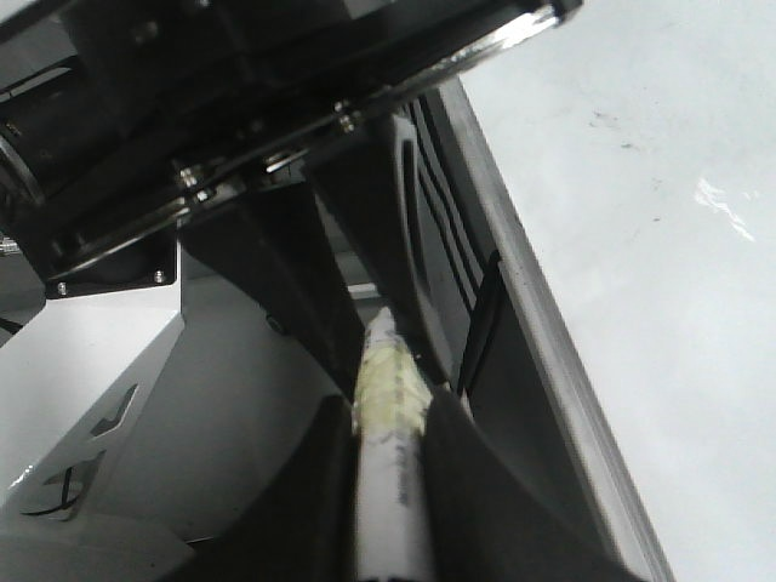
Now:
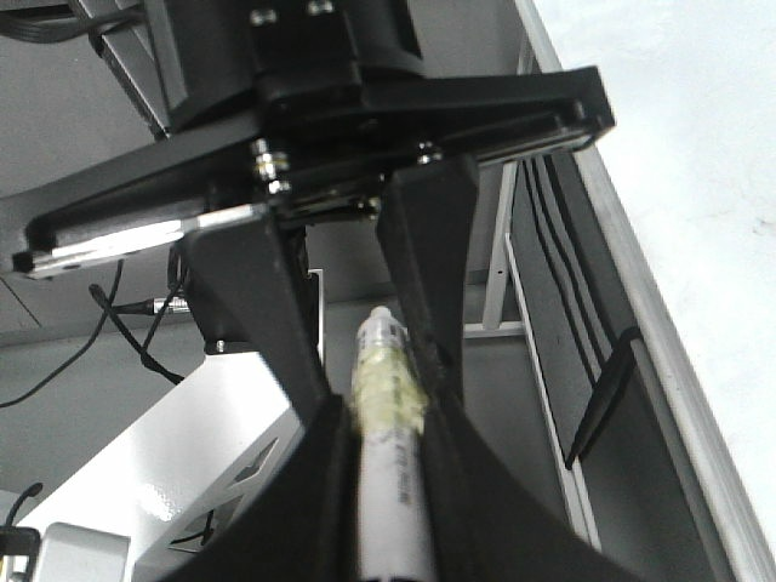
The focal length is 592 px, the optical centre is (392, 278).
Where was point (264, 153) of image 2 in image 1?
moved
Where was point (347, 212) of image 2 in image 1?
moved
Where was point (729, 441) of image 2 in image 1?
[569, 325]
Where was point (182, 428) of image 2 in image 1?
[24, 381]
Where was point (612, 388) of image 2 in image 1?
[490, 314]
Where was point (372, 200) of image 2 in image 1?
moved
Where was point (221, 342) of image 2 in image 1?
[63, 284]
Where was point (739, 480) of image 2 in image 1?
[578, 359]
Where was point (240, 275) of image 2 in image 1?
moved
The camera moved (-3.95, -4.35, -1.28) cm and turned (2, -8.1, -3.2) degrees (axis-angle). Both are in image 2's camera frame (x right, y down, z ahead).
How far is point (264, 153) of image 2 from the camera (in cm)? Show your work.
Same point in image 1: it moved, so can't triangulate
Estimated depth ≈ 13.5 cm
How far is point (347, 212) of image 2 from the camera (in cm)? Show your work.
Same point in image 1: it moved, so can't triangulate
Estimated depth ≈ 17.0 cm
